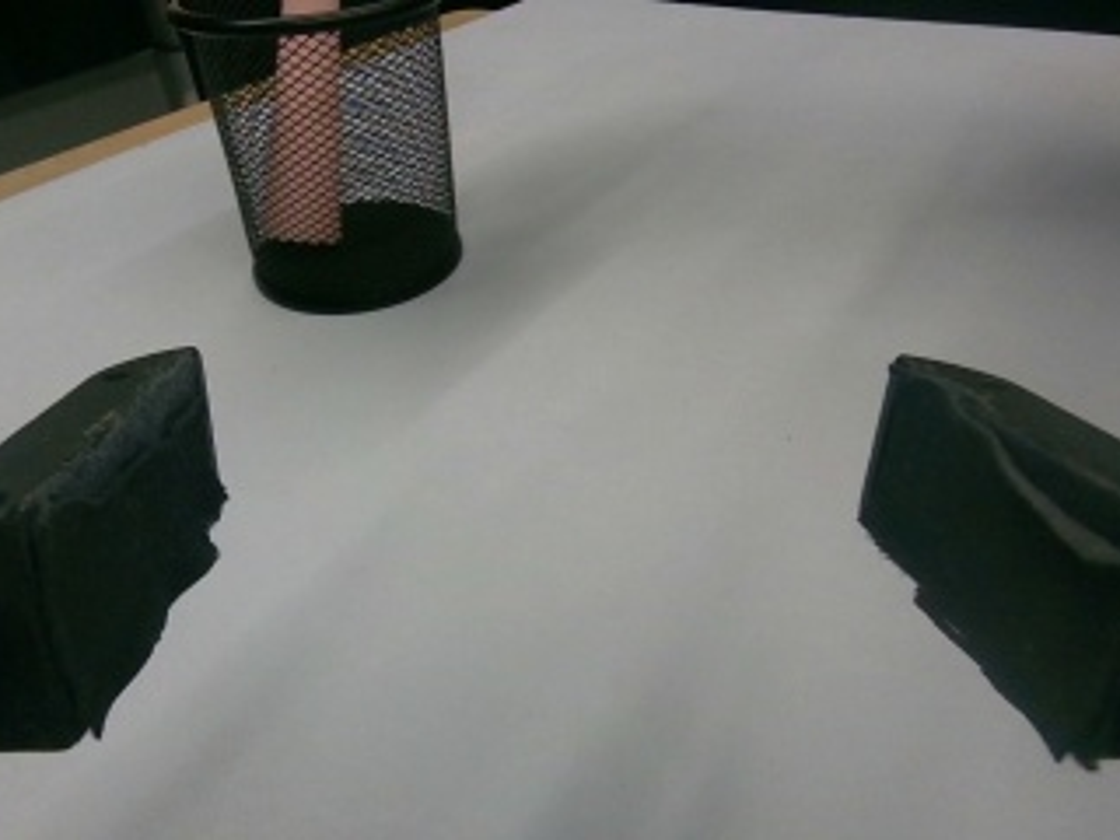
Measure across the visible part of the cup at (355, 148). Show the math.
True size ≈ 7.4 cm
Edge pixels: (228, 160), (448, 140)
Apparent size = √((448 - 228)² + (160 - 140)²) = 221 px
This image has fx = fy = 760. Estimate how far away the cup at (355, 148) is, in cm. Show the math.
Distance from the camera = focal length · true size / apparent size = 760 · 7.4 / 221 = 25.4 cm
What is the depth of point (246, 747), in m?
0.154
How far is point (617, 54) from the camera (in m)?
0.502
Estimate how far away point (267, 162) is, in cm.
24.6
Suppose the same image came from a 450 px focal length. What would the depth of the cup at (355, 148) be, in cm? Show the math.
Distance from the camera = focal length · true size / apparent size = 450 · 7.4 / 221 = 15.1 cm
